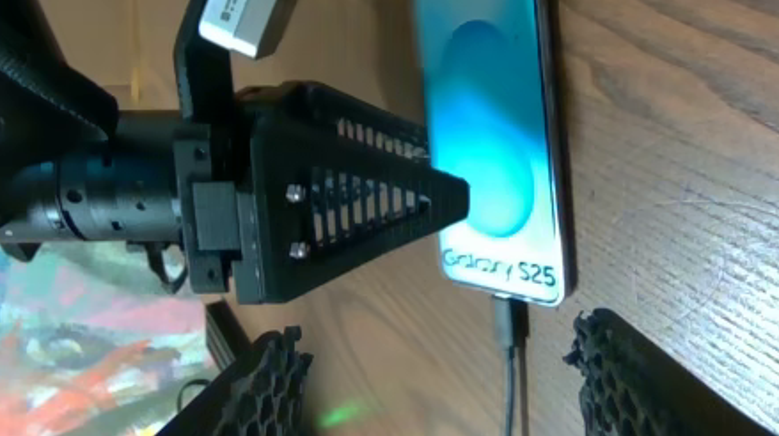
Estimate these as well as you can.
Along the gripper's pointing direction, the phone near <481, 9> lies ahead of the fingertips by 0.170 metres.
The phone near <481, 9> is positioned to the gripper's right.
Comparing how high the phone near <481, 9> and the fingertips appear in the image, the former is higher.
